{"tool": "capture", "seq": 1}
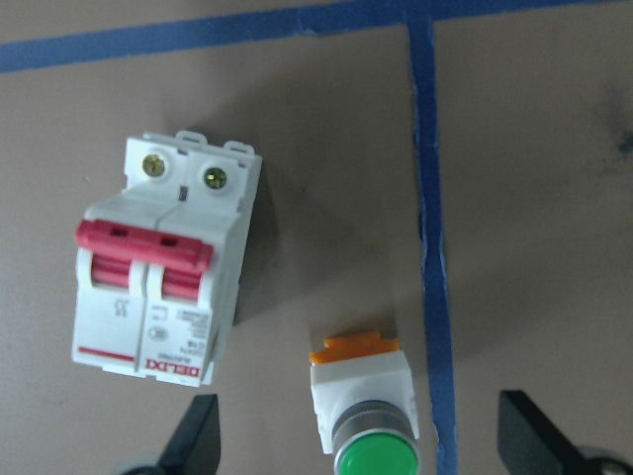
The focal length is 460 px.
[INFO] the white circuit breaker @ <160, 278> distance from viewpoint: 11 centimeters
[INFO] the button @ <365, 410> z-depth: 15 centimeters
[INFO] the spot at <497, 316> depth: 19 centimeters
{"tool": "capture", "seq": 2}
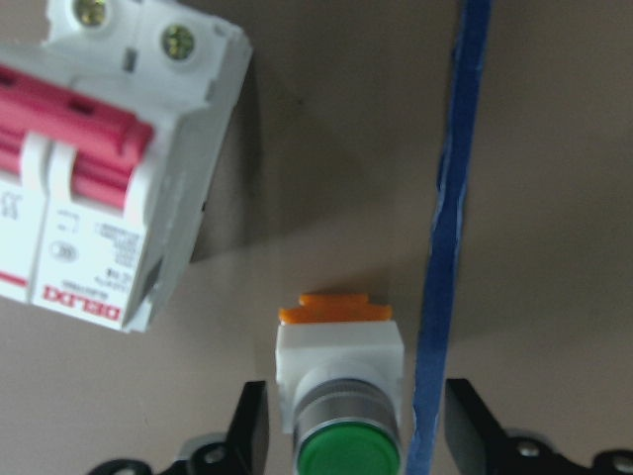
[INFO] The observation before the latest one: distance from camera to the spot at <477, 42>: 17 centimeters
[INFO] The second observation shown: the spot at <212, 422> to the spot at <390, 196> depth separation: 3 centimeters
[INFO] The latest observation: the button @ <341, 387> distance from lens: 12 centimeters
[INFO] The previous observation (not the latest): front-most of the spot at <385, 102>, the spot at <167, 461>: the spot at <167, 461>
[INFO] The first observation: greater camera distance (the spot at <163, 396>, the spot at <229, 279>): the spot at <163, 396>
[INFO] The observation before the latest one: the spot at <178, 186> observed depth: 13 centimeters
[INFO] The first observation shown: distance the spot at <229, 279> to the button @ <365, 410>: 6 centimeters
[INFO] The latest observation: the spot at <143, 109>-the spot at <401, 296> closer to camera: the spot at <143, 109>
